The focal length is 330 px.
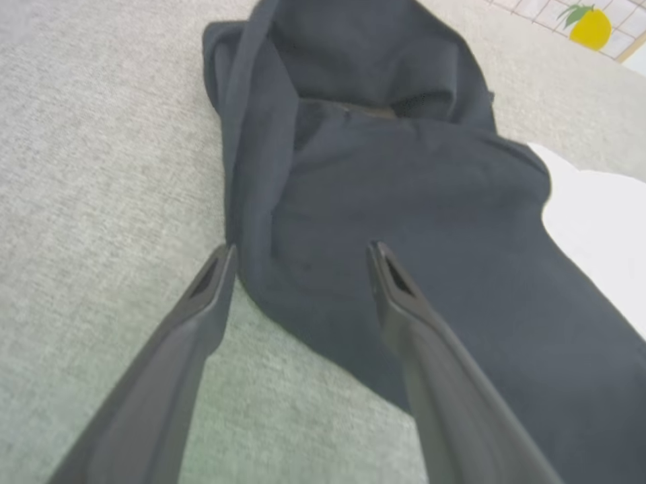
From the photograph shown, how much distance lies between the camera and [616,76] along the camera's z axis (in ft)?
0.88

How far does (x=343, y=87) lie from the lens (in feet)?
0.58

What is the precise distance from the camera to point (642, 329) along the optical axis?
0.16m

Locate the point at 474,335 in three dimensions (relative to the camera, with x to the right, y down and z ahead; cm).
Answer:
(6.3, 3.9, 14.7)

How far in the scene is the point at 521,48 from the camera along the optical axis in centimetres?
25.0

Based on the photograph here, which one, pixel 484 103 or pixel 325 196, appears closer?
pixel 325 196

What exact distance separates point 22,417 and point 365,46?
0.690 ft

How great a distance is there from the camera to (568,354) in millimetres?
149

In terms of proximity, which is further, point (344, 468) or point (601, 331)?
point (601, 331)

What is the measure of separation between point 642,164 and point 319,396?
24.7 centimetres

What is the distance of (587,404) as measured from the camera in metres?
0.14

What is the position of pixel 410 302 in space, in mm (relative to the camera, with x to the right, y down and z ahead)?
(22, 15, 88)

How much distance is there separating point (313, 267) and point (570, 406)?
11.7cm

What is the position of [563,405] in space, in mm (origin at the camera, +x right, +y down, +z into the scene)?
(96, 65, 141)

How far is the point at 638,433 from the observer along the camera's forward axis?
0.14 metres

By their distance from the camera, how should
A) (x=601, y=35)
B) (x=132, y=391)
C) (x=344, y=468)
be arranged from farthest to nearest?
1. (x=601, y=35)
2. (x=344, y=468)
3. (x=132, y=391)

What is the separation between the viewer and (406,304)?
8.7 cm

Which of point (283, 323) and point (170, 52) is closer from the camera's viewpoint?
point (283, 323)

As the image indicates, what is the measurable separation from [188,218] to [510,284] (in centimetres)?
14.5

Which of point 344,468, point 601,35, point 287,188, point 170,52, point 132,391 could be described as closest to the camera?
point 132,391

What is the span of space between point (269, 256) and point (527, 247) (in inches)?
4.80

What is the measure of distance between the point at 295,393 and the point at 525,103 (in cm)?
21.9

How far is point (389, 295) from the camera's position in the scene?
91 millimetres
